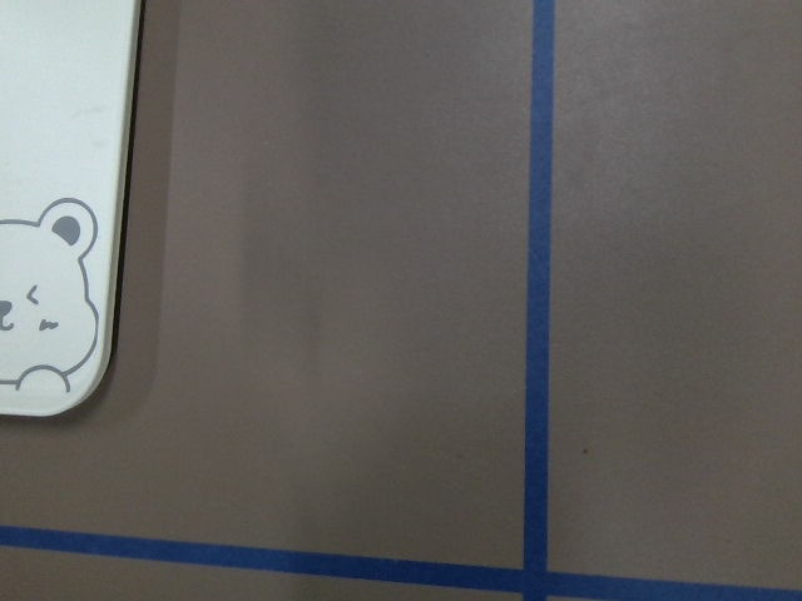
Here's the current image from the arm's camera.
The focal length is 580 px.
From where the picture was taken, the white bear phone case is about 31.7 cm away.
